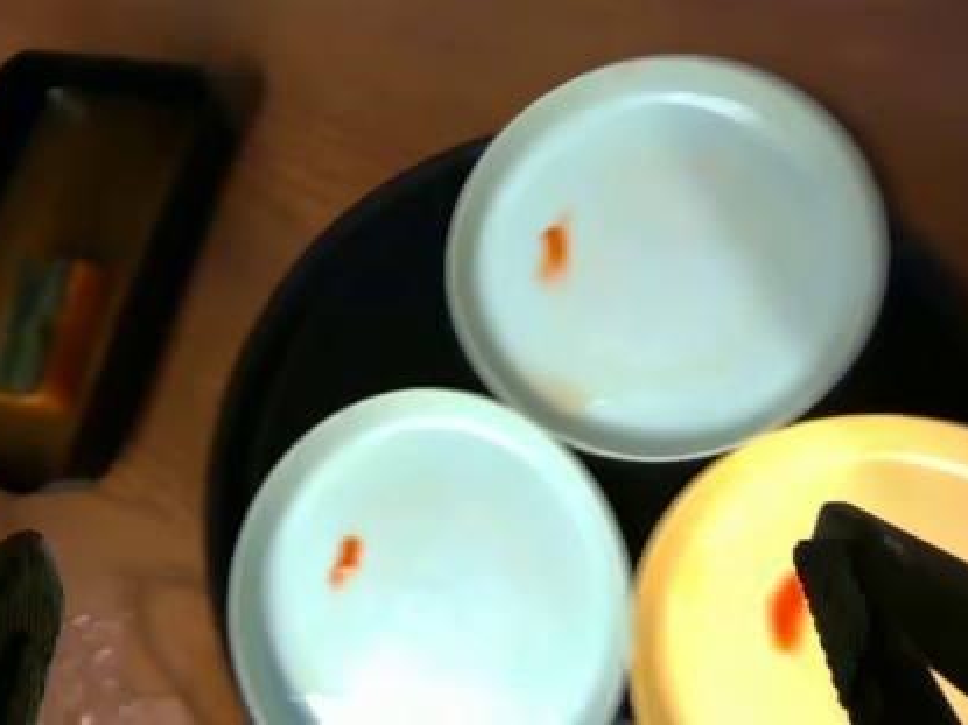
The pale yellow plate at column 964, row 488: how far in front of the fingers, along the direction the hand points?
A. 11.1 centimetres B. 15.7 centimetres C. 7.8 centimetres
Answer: B.
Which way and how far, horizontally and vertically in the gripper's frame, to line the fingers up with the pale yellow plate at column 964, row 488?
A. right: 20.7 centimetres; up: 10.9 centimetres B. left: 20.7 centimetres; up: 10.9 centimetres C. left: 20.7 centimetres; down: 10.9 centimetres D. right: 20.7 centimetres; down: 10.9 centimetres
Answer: D.
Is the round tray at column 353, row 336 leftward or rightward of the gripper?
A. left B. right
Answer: A.
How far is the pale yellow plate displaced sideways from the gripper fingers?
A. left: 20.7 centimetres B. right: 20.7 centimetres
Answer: B.
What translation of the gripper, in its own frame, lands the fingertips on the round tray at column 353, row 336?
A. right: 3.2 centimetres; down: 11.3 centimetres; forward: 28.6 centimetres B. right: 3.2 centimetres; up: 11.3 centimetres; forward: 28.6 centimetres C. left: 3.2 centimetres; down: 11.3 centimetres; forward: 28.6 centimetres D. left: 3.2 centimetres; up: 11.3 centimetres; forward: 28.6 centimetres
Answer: C.
